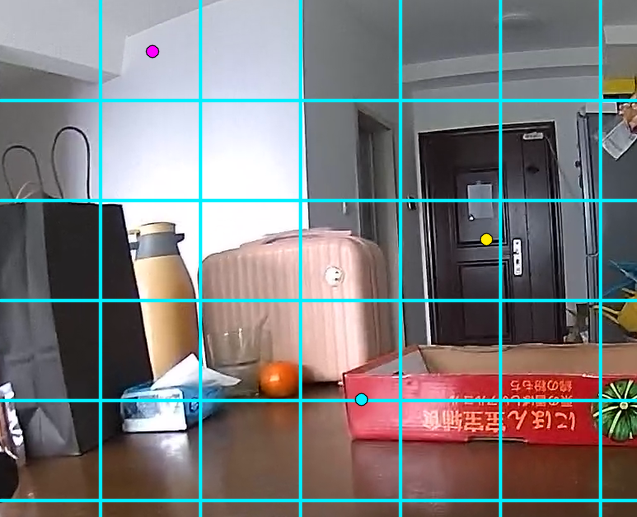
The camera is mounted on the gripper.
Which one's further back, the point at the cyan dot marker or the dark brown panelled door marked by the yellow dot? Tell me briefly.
The dark brown panelled door marked by the yellow dot is further.

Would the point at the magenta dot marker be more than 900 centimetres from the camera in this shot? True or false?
False

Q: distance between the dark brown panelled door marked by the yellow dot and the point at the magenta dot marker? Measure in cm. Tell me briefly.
310 centimetres or so.

